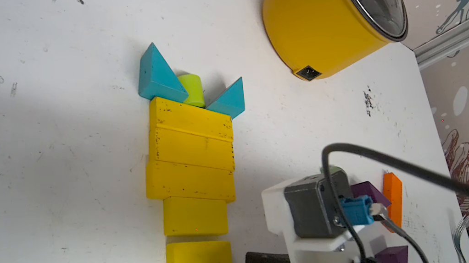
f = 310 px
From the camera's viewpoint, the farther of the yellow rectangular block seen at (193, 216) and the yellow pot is the yellow pot.
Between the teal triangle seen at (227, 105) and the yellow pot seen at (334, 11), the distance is 7 in.
